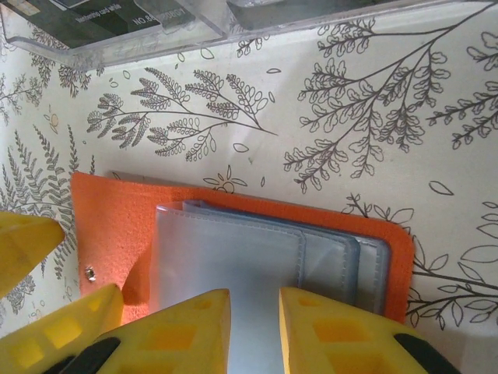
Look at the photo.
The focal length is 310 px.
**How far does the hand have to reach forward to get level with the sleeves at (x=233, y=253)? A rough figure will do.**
Estimated 1cm.

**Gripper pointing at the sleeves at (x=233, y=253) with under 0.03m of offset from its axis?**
yes

